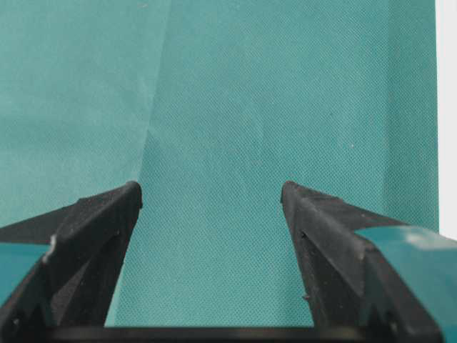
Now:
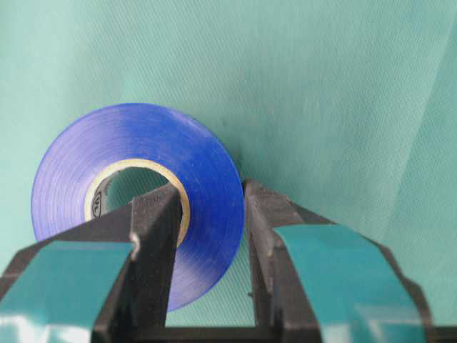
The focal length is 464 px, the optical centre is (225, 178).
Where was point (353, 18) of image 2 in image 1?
[76, 156]
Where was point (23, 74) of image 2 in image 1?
out of view
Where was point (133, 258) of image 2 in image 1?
on the gripper
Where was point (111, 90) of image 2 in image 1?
out of view
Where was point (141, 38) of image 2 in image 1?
out of view
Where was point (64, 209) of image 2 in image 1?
out of view
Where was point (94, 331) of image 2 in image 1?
on the gripper
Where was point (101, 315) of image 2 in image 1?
on the gripper
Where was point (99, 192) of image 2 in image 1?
out of view
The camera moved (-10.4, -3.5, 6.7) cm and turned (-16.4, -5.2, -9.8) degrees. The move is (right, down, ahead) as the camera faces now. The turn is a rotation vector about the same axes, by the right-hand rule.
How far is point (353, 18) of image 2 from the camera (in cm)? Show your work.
Same point in image 1: (76, 156)
Lens distortion: small
Corrected for the turn = (76, 156) rotated by (16.4, 5.2, 9.8) degrees = (131, -3)
Disparity in x = 131 − 353 = -222 px
Pixels from centre = 131 − 225 = -94 px
Depth = (focal length × move right − pixels from centre × move ahead) / disparity = (464 × (-10.4) − (-94) × 6.7) / (-222) = (-4825.6 − (-629.8)) / (-222) = -4195.8 / (-222) = 18.9 cm
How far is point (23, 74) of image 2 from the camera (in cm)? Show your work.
Same point in image 1: out of view, so can't triangulate
Depth ≈ 19.9 cm
